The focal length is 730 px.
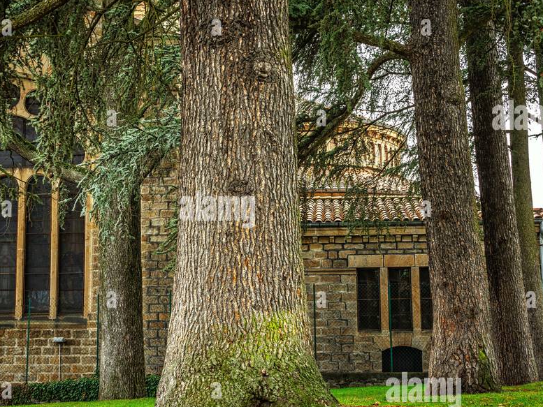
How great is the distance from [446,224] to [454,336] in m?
1.40

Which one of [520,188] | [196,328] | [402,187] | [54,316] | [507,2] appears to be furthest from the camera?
[402,187]

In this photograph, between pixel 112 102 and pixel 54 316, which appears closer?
pixel 112 102

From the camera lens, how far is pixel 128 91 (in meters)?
10.0

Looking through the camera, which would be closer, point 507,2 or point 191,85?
point 191,85

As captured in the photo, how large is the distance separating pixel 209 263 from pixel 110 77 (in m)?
4.75

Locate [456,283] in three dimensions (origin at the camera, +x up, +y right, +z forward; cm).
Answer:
(-100, 228, 919)

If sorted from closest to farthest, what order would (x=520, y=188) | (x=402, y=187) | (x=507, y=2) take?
1. (x=507, y=2)
2. (x=520, y=188)
3. (x=402, y=187)

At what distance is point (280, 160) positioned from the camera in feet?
18.5

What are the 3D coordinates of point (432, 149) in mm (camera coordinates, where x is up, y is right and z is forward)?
(693, 2063, 9645)

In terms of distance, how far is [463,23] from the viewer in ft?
38.2

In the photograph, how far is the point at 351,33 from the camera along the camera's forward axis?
27.9 ft

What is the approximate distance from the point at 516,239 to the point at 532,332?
259 centimetres

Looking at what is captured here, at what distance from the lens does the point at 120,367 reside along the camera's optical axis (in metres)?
13.2

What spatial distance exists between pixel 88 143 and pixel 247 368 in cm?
739

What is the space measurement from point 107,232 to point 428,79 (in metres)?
6.05

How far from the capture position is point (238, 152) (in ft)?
18.1

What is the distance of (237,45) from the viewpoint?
5.65 metres

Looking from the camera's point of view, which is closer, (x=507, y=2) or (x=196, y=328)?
(x=196, y=328)

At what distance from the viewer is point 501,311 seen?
461 inches

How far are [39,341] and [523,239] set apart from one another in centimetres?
1106

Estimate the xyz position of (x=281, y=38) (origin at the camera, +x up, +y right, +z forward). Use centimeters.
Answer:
(130, 8, 586)

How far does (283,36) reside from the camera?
232 inches
